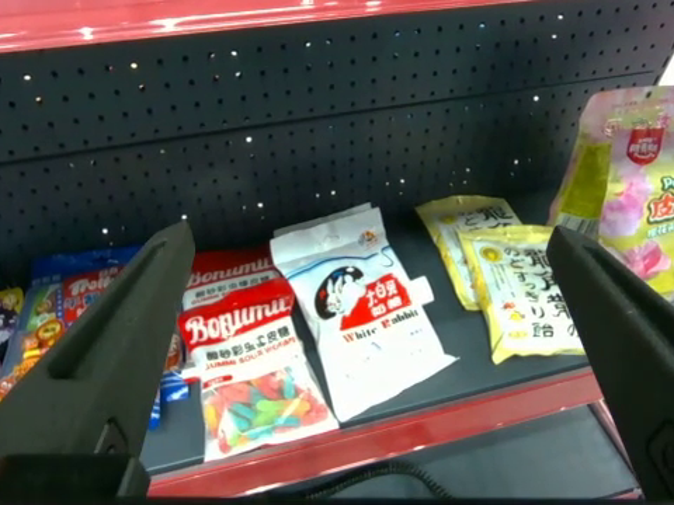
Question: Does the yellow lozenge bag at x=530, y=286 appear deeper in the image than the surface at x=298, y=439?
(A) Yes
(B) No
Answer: A

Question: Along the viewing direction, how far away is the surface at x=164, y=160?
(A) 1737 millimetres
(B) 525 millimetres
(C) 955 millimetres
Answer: B

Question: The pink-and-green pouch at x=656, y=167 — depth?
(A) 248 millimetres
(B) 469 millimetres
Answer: B

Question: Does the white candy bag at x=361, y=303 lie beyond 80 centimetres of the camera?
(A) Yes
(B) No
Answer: B

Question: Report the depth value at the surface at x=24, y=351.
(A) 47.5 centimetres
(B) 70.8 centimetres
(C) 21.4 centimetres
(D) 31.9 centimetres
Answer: A

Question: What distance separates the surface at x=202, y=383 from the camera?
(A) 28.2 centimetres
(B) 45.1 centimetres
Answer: B

